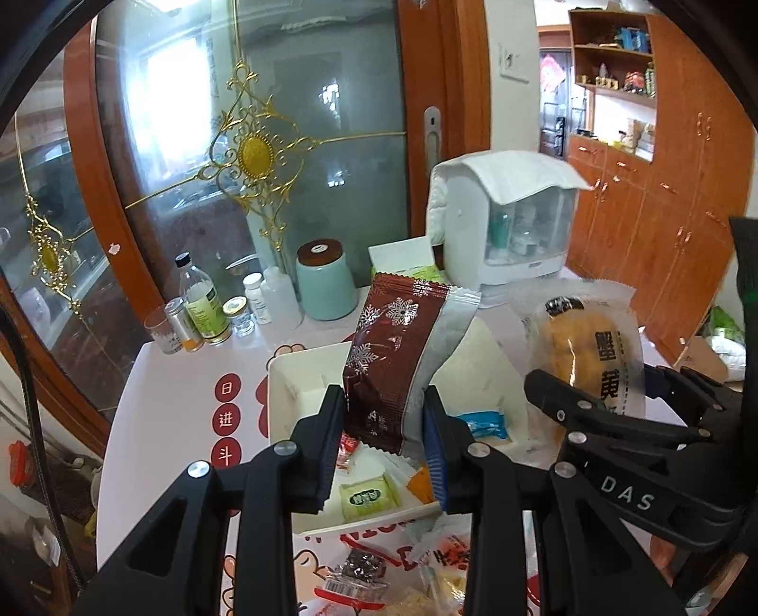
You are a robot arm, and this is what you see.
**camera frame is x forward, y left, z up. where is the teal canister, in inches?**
(20.1, 3.6, 2.9)

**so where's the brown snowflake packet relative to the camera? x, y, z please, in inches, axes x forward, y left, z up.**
(4.6, -0.5, 0.0)

